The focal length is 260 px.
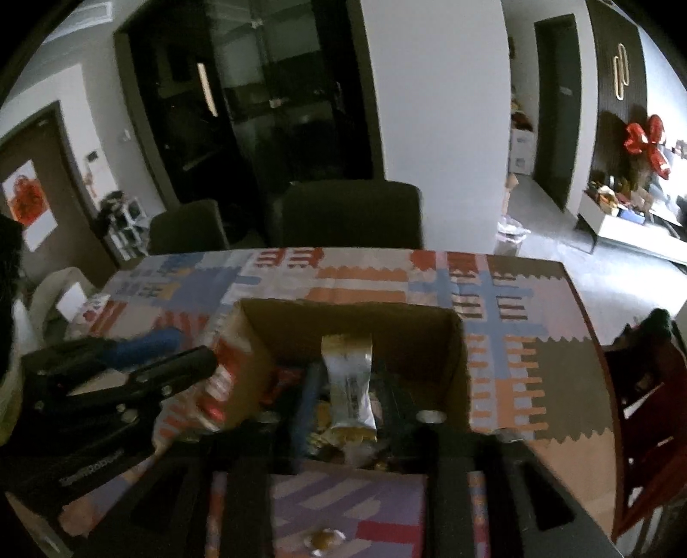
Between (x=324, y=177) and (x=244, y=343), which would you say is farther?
(x=324, y=177)

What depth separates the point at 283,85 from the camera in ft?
3.222

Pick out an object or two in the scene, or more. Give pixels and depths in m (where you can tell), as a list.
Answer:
- small wrapped candy [324,538]
- open cardboard box [451,374]: 0.236 m
- red chair [649,386]

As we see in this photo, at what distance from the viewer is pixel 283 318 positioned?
281 millimetres

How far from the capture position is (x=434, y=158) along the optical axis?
1049 mm

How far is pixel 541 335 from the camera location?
0.343 meters

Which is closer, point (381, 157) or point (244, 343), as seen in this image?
point (244, 343)

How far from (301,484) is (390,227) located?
522mm

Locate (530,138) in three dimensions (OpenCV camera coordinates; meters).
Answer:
(2.156, -1.857, 2.161)

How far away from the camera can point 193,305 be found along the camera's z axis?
1.725 ft

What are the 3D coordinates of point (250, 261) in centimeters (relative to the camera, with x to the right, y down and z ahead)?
(-23.2, -8.2, 60.0)

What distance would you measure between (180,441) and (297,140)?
1.450m

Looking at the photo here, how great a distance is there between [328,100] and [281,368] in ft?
4.041

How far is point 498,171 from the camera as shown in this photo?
1009mm

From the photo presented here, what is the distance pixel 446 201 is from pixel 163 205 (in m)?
1.893

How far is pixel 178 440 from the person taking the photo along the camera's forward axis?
61 mm

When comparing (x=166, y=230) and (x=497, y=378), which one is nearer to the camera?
(x=497, y=378)

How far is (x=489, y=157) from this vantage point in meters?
0.970
